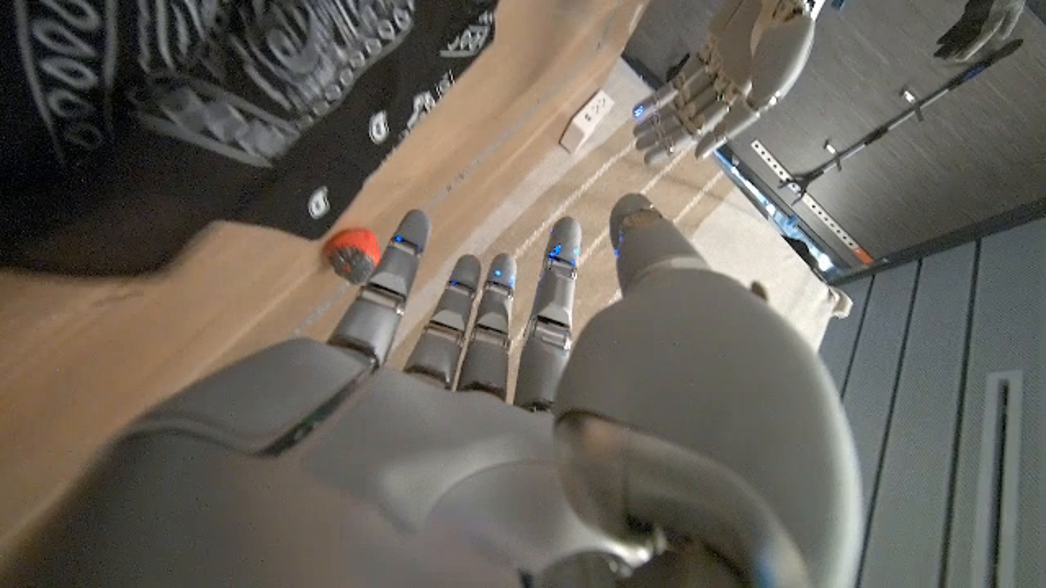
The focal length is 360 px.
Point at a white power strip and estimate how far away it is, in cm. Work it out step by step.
Position in the image: (594, 111)
Edges: (564, 145), (609, 96)
Span in the image = sqrt((609 - 564)^2 + (145 - 96)^2) = 67 px
Actual span ≈ 15.4 cm
Depth = focal length * actual span / span in the image = 360 * 15.4 / 67 = 82.7 cm
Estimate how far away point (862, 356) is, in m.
1.532
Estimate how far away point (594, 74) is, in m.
0.724
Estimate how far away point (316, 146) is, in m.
0.211
